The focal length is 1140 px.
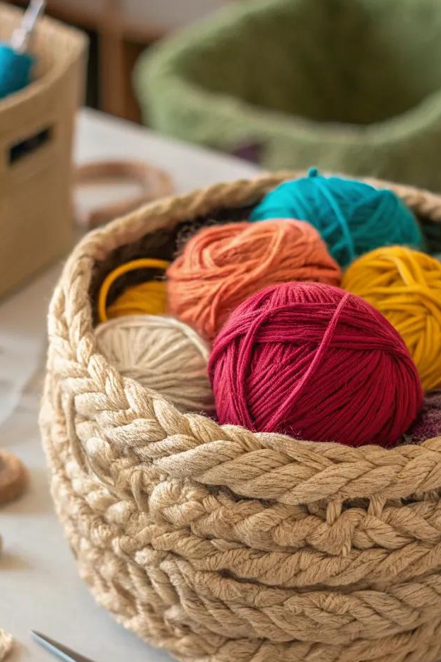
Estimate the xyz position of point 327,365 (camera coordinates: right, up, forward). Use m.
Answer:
(0.05, -0.02, 0.51)

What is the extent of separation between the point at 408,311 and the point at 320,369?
0.09m

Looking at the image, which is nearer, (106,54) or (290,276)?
(290,276)

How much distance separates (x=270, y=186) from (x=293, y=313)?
184mm

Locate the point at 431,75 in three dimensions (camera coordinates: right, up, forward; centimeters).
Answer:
(33, 40, 182)

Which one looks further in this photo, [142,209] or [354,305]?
[142,209]

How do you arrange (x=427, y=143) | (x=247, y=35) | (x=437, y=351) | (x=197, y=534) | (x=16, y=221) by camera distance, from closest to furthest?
1. (x=197, y=534)
2. (x=437, y=351)
3. (x=16, y=221)
4. (x=427, y=143)
5. (x=247, y=35)

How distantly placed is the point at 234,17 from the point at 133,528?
1307 millimetres

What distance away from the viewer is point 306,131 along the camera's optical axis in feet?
4.59

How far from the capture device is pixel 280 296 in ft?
1.76

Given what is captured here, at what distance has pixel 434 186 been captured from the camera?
1.48m

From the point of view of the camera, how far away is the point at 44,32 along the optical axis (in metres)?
0.91

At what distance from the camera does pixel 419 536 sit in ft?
1.62

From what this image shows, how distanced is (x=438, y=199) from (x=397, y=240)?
54 mm

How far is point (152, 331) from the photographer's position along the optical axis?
0.58 m

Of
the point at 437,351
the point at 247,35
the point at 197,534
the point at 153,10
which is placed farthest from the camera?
the point at 153,10

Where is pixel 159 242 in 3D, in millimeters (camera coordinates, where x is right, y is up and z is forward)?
(-36, 51, 672)

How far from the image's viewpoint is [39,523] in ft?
2.18

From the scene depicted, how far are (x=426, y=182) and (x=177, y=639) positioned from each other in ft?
3.31

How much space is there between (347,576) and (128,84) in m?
2.08

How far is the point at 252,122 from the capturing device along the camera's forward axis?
140cm

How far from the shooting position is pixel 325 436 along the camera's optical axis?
0.52 m

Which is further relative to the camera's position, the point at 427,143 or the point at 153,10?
the point at 153,10
